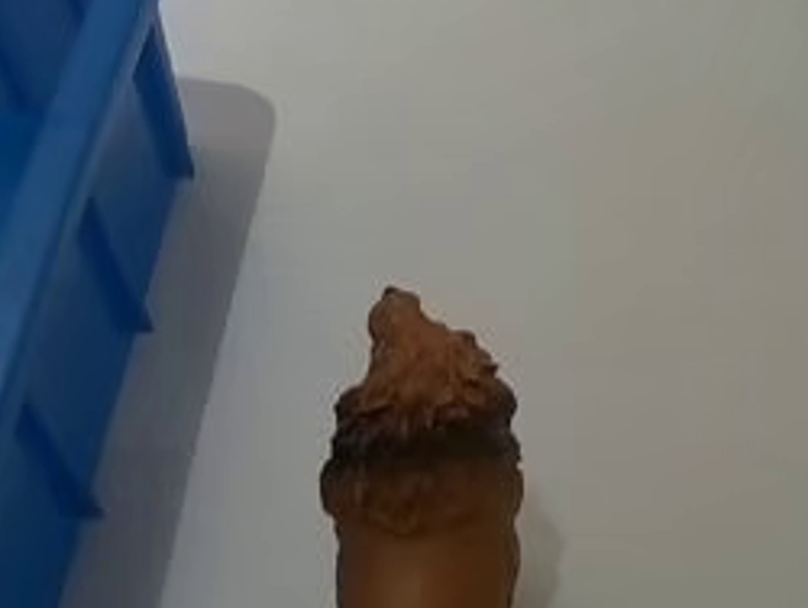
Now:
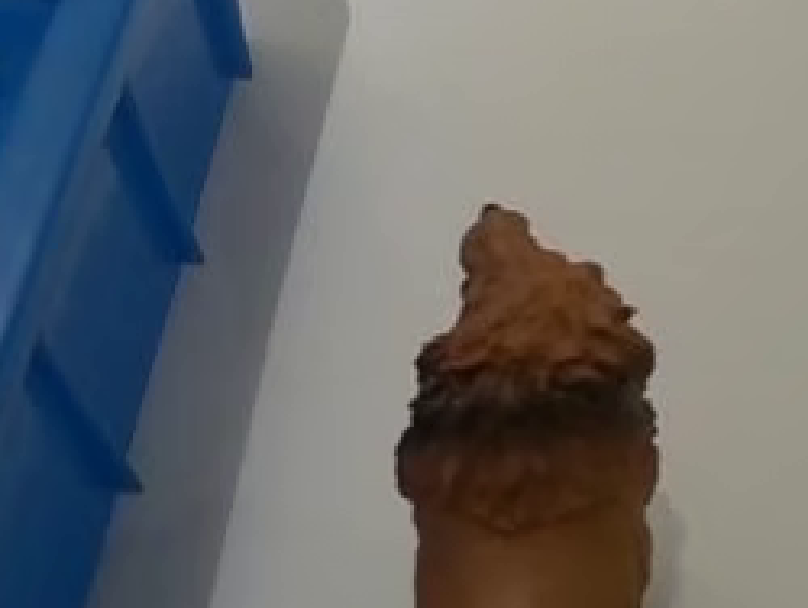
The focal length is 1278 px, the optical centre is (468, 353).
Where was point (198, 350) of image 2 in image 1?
[150, 402]
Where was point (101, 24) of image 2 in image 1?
[73, 147]
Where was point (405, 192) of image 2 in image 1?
[321, 269]
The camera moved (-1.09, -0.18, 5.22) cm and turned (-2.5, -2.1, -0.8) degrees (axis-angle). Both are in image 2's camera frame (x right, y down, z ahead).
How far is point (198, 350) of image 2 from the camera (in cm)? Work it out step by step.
In image 1: (150, 402)
Lens distortion: small
Corrected for the turn = (150, 402) rotated by (2.5, 2.1, 0.8) degrees = (199, 342)
Shift in y = 342 − 350 = -8 px, too small to triangulate
Depth by eye ≈ 22.9 cm
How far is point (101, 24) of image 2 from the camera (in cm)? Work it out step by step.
In image 1: (73, 147)
Lens distortion: small
Corrected for the turn = (73, 147) rotated by (2.5, 2.1, 0.8) degrees = (124, 87)
Shift in y = 87 − 24 = 63 px
Pixels from centre = 87 − 353 = -266 px
Depth = (focal length × move down − pixels from centre × move ahead) ÷ shift = (1278 × (-0.18) − (-266) × 5.22) ÷ 63 = (-230.04 − (-1388.52)) ÷ 63 = 1158.48 ÷ 63 = 18.4 cm
